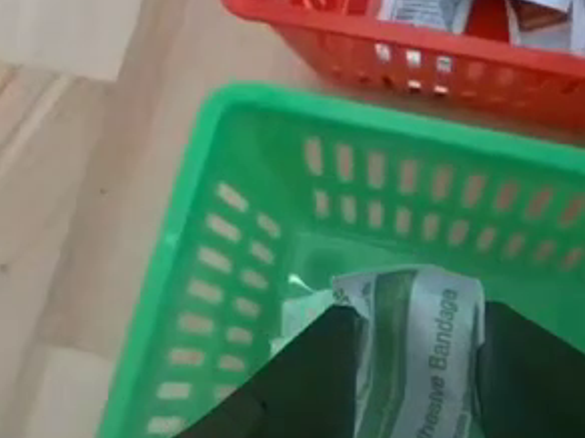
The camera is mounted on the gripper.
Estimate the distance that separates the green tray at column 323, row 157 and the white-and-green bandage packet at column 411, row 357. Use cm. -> Approx. 5.1 cm.
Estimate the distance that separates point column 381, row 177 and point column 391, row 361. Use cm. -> Approx. 4.8 cm.
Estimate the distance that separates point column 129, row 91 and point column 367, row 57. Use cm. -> Approx. 8.5 cm.
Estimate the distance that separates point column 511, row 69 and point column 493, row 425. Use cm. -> Approx. 7.1 cm.
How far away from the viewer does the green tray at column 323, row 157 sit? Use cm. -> Approx. 14.3 cm.
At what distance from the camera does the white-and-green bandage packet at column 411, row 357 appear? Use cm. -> Approx. 11.0 cm.
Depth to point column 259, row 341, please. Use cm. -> Approx. 17.1 cm.
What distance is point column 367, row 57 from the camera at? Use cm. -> Approx. 14.8 cm.
